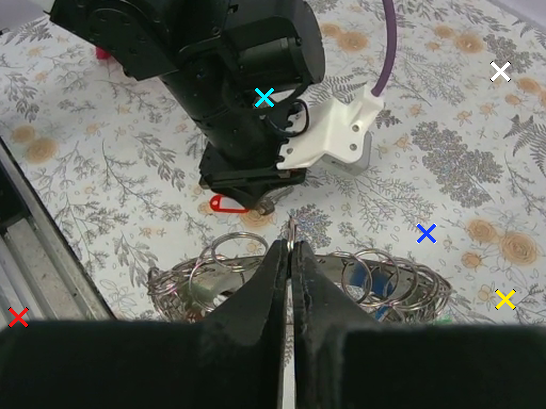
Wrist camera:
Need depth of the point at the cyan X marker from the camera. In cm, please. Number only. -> 31.7
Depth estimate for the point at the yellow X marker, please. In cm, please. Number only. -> 41.3
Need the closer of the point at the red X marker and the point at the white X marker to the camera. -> point at the red X marker
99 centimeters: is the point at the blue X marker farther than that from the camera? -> No.
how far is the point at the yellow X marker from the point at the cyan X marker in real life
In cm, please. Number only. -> 31.6
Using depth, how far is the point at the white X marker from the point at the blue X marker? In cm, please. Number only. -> 28.8
